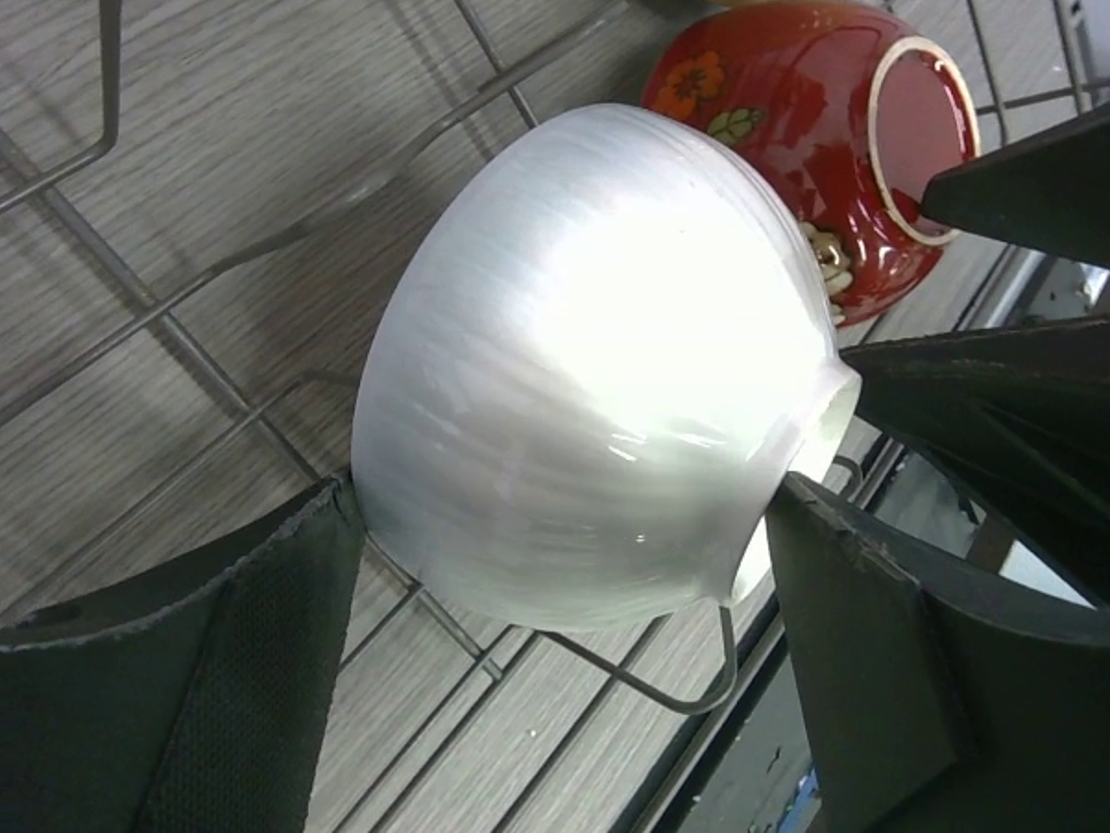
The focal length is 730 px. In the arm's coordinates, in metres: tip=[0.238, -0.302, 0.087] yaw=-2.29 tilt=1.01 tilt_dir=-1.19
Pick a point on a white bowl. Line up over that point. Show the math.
White bowl: at (603, 370)
Going straight down, the gripper lands at: (574, 482)
Error right in the picture ≈ -0.017 m (measured parallel to the ground, though from here the point appears right of the landing spot)
Error up in the picture ≈ 0.022 m
Picture right, in the arm's axes = (cos(yaw), sin(yaw)) = (cos(-2.29), sin(-2.29)) = (-0.659, -0.752)
Picture up, in the arm's axes = (-sin(yaw), cos(yaw)) = (0.752, -0.659)
Move = error right × picture right + error up × picture up = -0.017 × (-0.659, -0.752) + 0.022 × (0.752, -0.659) = (0.028, -0.002) m
Target = tip + move = (0.238, -0.302) + (0.028, -0.002) = (0.266, -0.304) m
Distance to move = √(0.028² + (-0.002)²) = 0.028 m
Already lined up (within 0.02 m)? 0.028 ≥ 0.02, so no
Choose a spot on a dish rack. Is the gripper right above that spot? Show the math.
Dish rack: at (172, 329)
Going straight down, the gripper lands at: (574, 482)
Error right in the picture ≈ -0.063 m
Error up in the picture ≈ 0.033 m
Picture right, in the arm's axes = (cos(yaw), sin(yaw)) = (cos(-2.29), sin(-2.29)) = (-0.659, -0.752)
Picture up, in the arm's axes = (-sin(yaw), cos(yaw)) = (0.752, -0.659)
Move = error right × picture right + error up × picture up = -0.063 × (-0.659, -0.752) + 0.033 × (0.752, -0.659) = (0.066, 0.026) m
Target = tip + move = (0.238, -0.302) + (0.066, 0.026) = (0.304, -0.276) m
Distance to move = √(0.066² + 0.026²) = 0.071 m
Lined up (within 0.02 m)? 0.071 ≥ 0.02, so no
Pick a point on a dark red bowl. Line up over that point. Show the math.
Dark red bowl: at (844, 108)
Going straight down, the gripper lands at: (574, 482)
Error right in the picture ≈ 0.080 m
Error up in the picture ≈ 0.091 m
Picture right, in the arm's axes = (cos(yaw), sin(yaw)) = (cos(-2.29), sin(-2.29)) = (-0.659, -0.752)
Picture up, in the arm's axes = (-sin(yaw), cos(yaw)) = (0.752, -0.659)
Move = error right × picture right + error up × picture up = 0.080 × (-0.659, -0.752) + 0.091 × (0.752, -0.659) = (0.016, -0.120) m
Target = tip + move = (0.238, -0.302) + (0.016, -0.120) = (0.254, -0.422) m
Distance to move = √(0.016² + (-0.120)²) = 0.121 m
Already lined up (within 0.02 m)? 0.121 ≥ 0.02, so no
